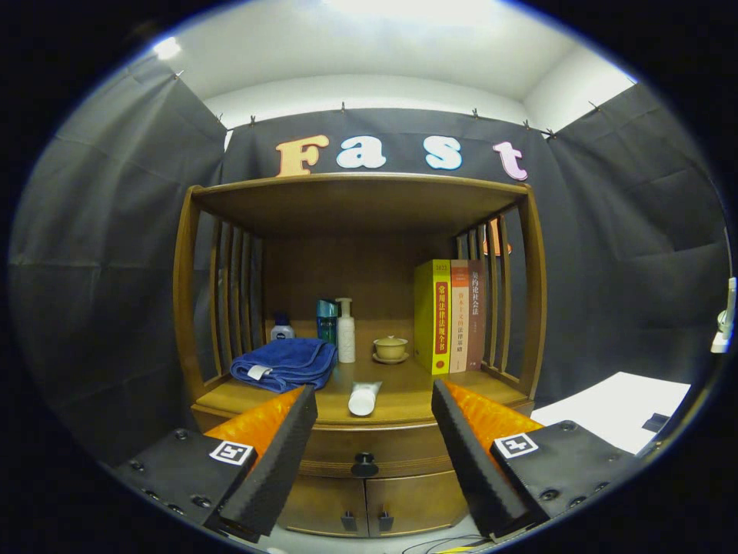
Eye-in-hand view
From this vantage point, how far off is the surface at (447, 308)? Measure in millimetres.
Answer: approx. 496 millimetres
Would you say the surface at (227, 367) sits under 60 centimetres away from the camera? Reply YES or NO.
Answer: YES
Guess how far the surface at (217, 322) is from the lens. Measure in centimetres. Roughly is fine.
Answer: approx. 41 centimetres
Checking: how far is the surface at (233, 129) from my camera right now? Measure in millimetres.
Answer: approx. 781 millimetres
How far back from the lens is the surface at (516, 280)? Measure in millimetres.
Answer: approx. 719 millimetres
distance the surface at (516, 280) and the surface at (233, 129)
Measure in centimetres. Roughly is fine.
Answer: approx. 129 centimetres
